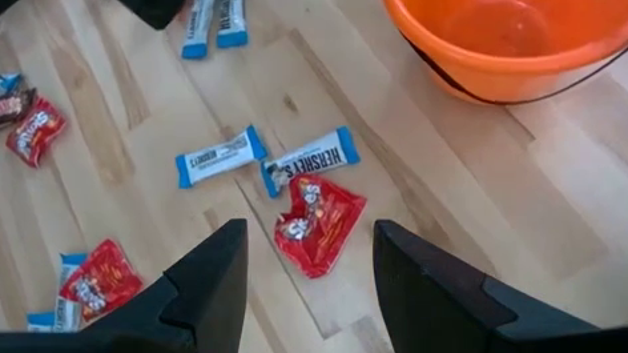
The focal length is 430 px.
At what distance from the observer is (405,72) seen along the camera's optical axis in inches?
15.59

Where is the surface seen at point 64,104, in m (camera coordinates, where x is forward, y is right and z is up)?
(0.486, -0.294, 0.085)

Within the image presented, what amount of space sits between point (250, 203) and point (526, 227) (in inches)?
9.04

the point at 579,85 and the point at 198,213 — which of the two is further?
the point at 198,213

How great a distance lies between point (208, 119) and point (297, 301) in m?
0.199

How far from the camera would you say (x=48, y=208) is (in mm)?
458

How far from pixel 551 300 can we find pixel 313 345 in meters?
0.184

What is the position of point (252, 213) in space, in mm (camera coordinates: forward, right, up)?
(400, -58, -34)

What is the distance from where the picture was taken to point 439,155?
373mm

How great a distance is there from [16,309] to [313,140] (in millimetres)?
365

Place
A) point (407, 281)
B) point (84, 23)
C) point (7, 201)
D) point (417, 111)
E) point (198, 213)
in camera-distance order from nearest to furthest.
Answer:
point (407, 281), point (417, 111), point (198, 213), point (7, 201), point (84, 23)

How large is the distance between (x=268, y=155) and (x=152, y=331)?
1.168 feet

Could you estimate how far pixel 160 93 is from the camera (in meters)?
0.455

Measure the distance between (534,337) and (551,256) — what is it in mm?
318

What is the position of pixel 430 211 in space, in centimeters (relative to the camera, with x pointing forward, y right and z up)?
(36.5, 9.5, -2.8)

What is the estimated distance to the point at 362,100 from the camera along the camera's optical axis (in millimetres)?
400

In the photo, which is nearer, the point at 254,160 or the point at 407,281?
the point at 407,281

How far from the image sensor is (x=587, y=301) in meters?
0.326

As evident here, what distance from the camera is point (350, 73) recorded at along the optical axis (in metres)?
0.408

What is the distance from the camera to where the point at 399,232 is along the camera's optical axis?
0.101m

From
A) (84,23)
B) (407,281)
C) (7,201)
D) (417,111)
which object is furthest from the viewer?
(84,23)

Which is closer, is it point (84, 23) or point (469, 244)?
point (469, 244)

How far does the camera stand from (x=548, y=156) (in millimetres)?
353
